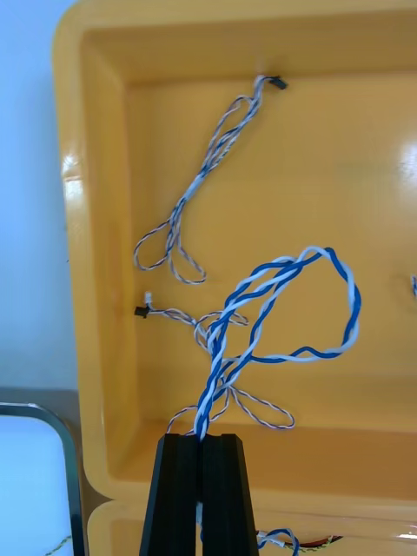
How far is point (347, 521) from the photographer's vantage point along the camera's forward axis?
0.219 meters

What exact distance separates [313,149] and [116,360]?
204 mm

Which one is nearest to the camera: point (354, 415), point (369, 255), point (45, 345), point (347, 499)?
point (347, 499)

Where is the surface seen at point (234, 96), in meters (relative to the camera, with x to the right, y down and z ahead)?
(0.024, -0.128, 0.241)

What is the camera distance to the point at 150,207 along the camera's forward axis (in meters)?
0.259

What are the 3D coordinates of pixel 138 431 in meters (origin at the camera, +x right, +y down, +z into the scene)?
(-0.051, 0.125, 0.278)

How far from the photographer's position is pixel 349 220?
0.248 m

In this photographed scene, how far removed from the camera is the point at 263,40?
0.633 feet

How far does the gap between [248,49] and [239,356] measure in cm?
21.1

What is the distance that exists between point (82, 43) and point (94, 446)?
24.5 centimetres

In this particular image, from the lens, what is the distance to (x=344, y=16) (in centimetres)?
17.4

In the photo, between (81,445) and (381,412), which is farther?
(81,445)

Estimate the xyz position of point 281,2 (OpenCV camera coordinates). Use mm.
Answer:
(41, -140, 172)

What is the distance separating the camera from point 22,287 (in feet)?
0.939

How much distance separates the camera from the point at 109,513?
0.772 ft

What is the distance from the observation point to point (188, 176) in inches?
9.96

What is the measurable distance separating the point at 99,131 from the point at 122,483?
9.09 inches

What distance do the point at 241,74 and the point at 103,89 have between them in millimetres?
93

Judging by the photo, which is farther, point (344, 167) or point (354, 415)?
point (354, 415)

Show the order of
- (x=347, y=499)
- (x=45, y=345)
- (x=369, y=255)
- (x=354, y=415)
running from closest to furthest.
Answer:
(x=347, y=499) → (x=369, y=255) → (x=354, y=415) → (x=45, y=345)

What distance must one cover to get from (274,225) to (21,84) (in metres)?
0.219

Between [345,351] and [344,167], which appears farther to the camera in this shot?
[345,351]

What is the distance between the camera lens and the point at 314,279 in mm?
258
